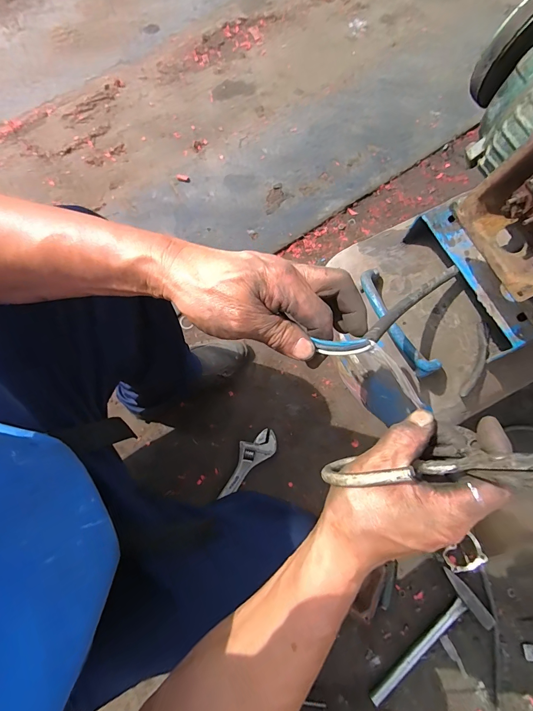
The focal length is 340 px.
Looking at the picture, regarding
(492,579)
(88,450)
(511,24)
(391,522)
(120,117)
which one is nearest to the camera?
(391,522)

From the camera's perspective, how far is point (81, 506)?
33.5cm

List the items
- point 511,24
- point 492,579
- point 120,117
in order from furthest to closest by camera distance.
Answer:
point 120,117, point 492,579, point 511,24

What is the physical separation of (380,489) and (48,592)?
25.2 cm

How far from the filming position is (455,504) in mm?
201

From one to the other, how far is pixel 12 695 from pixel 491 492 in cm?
30.3

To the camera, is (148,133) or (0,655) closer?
(0,655)

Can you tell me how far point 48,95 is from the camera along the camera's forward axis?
2.441 ft

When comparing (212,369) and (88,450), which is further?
(212,369)

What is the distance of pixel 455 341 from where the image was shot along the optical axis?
1.192 ft

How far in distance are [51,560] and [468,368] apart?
0.427m

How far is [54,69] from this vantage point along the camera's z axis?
0.745 metres

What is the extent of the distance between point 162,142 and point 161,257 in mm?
712

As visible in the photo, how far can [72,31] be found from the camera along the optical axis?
0.748 metres

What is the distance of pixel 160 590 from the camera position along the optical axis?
42.2 cm

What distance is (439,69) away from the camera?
817 millimetres

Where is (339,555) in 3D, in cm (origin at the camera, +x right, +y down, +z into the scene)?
(4.7, 13.0, 22.3)

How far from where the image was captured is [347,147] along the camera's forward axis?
793 millimetres

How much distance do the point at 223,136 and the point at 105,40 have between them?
326 mm

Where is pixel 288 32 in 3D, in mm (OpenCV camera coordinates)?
(53, -778, 815)

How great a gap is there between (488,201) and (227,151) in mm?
670

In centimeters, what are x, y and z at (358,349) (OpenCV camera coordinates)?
(6.5, -0.4, 24.2)

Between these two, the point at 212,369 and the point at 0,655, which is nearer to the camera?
the point at 0,655
